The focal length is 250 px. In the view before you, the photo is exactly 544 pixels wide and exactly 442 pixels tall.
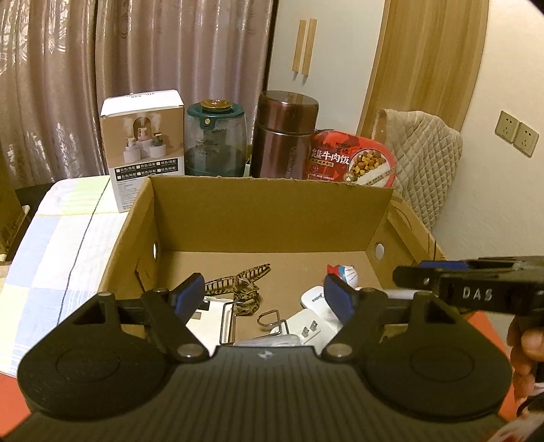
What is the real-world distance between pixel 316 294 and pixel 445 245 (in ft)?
2.763

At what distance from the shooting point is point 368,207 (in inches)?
13.36

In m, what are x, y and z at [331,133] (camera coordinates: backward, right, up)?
(-0.491, 0.137, 0.169)

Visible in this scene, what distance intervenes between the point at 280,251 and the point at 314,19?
0.793 meters

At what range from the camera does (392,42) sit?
0.445 meters

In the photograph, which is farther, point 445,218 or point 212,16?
point 212,16

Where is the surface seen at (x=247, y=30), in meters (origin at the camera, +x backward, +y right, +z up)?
(-1.031, -0.088, 0.935)

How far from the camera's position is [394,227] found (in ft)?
1.044

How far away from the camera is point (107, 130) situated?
1.012 feet

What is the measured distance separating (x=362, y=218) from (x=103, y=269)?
15.17 inches

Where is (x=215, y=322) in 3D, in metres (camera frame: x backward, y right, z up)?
(-0.278, -0.059, -0.127)

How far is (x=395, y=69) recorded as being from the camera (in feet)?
1.621

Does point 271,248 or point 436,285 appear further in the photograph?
point 271,248

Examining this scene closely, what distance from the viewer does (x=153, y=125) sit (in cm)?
34.0

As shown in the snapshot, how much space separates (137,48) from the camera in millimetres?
898

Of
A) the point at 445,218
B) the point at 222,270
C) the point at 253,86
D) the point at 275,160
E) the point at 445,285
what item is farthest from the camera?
the point at 253,86

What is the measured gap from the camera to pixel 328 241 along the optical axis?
37.6 cm

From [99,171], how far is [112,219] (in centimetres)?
110.1

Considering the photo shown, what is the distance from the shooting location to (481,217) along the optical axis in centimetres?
66.0

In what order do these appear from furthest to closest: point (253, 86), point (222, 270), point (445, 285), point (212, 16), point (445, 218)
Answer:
1. point (253, 86)
2. point (212, 16)
3. point (445, 218)
4. point (222, 270)
5. point (445, 285)

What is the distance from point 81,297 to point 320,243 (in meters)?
0.359

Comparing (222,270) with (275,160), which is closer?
(222,270)

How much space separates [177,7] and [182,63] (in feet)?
0.997
